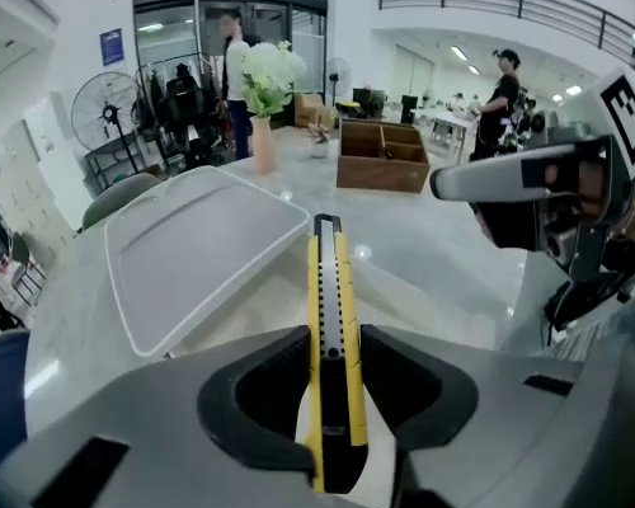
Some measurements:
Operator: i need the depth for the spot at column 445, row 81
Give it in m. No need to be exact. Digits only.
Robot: 3.28
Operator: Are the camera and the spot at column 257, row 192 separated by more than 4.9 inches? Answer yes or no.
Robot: Yes.
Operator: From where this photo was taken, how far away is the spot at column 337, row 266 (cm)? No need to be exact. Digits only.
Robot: 12
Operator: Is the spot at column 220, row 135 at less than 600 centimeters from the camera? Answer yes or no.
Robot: Yes.
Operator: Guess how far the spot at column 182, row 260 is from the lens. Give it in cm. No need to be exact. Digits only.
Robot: 17
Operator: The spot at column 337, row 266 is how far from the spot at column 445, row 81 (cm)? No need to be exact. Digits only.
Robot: 652
